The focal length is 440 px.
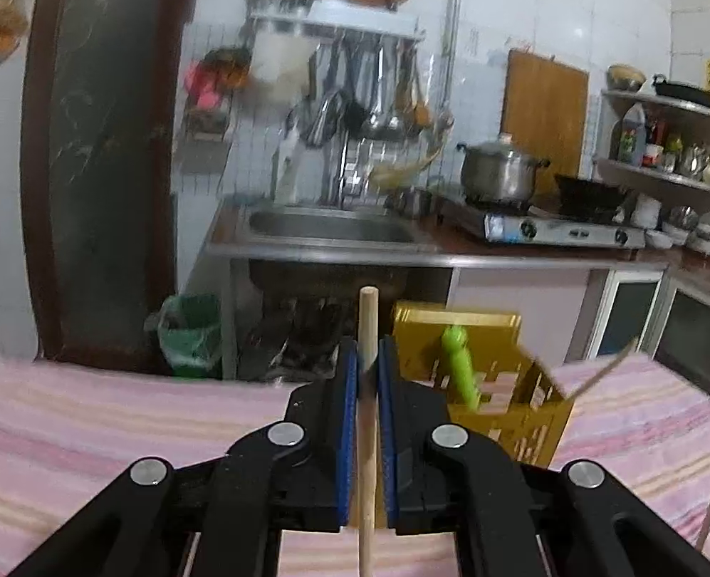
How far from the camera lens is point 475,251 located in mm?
1153

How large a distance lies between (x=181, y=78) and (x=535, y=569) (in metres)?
1.576

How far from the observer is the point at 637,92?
4.939 feet

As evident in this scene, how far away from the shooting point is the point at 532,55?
149.0 cm

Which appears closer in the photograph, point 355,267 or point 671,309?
point 355,267

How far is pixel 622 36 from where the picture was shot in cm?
155.4

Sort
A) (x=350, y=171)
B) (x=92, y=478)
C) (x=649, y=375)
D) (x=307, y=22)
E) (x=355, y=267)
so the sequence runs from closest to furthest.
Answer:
(x=92, y=478), (x=649, y=375), (x=355, y=267), (x=307, y=22), (x=350, y=171)

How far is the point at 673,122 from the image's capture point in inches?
60.78

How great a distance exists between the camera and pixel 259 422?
421 mm

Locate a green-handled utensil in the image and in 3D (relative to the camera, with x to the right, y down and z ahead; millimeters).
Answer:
(461, 366), at (80, 60, 327)

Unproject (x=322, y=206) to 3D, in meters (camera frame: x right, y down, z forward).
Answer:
(-0.110, -0.279, 1.477)

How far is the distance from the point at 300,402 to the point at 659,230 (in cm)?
222.1

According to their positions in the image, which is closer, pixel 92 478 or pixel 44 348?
pixel 92 478

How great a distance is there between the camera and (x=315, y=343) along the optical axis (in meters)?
1.443

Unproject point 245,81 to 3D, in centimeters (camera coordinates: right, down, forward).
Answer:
(-35.4, -64.8, 125.5)

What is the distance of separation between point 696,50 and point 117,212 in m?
2.759

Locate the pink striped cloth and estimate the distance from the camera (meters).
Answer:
[46, 466], 0.293 meters

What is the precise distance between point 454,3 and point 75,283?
1.825m

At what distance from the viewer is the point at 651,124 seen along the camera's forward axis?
1.542 m

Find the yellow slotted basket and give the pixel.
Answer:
(516, 409)
